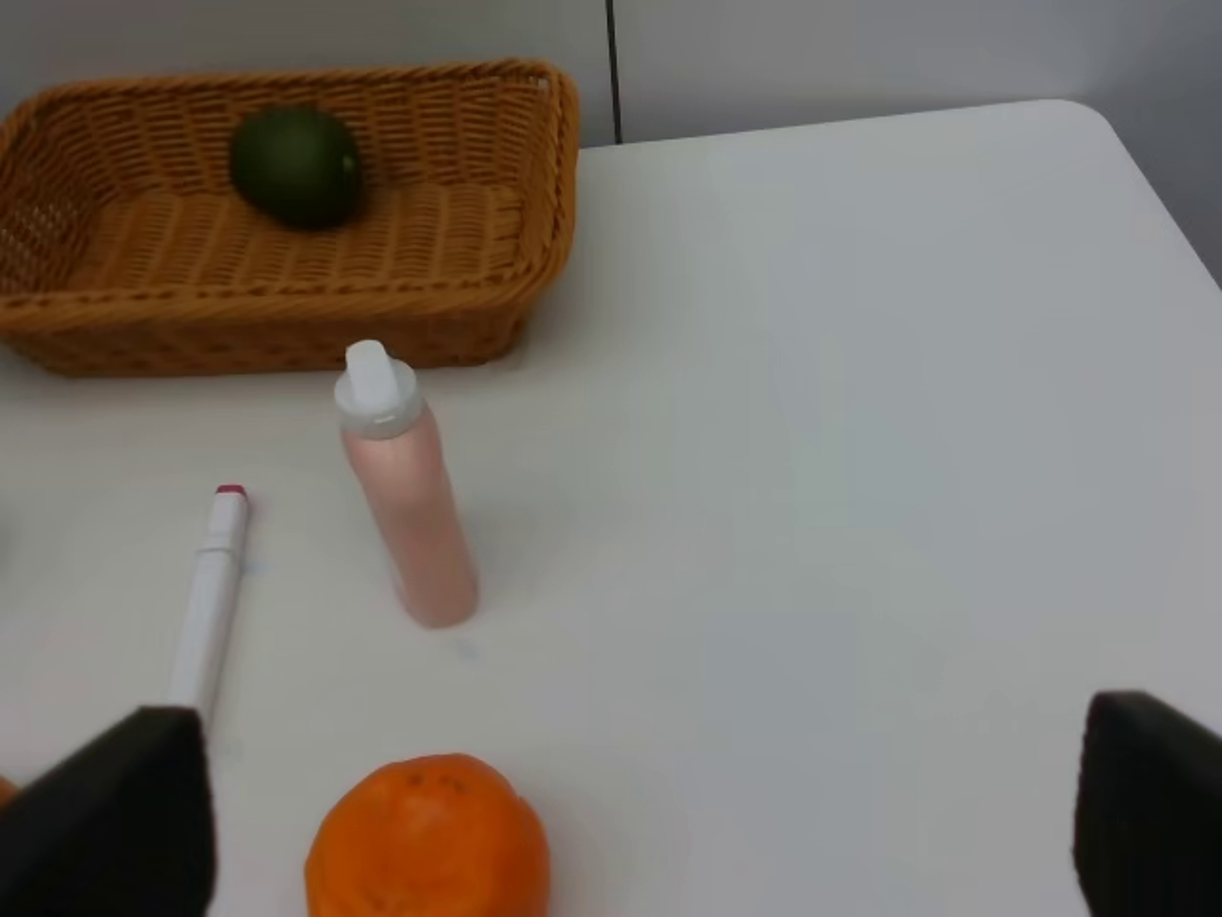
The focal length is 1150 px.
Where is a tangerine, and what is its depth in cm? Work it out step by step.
Pixel: (426, 837)
Edges: (316, 835), (545, 835)
Size in the image = 545 − 316 = 229 px
Physical size ≈ 6.9 cm
Distance = focal length × physical size / size in the image = 1150 × 6.9 / 229 = 34.7 cm
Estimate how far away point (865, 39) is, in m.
0.675
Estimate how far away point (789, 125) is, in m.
0.715
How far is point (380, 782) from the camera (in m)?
0.360
